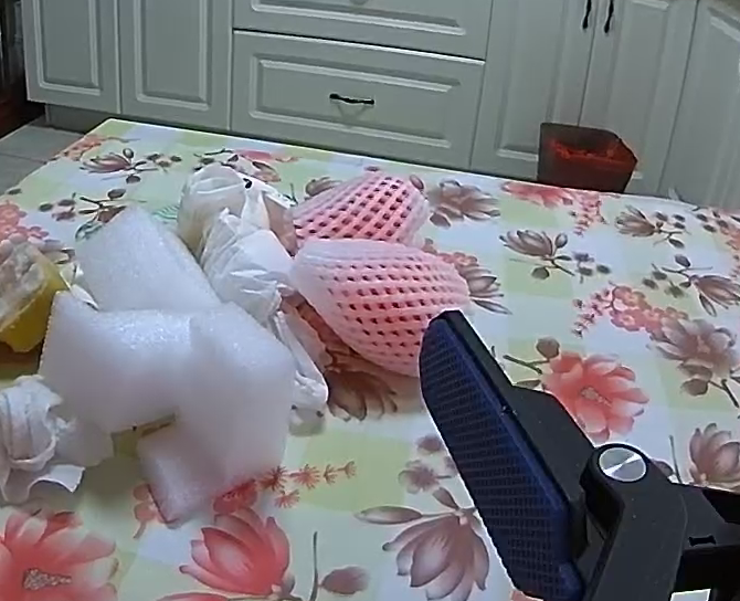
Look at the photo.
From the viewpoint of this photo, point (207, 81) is 192.9 cm away.
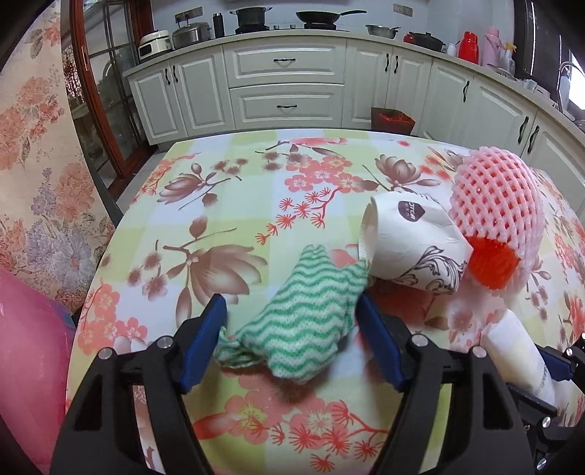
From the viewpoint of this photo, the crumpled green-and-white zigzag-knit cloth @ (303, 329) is 8.4 cm away.
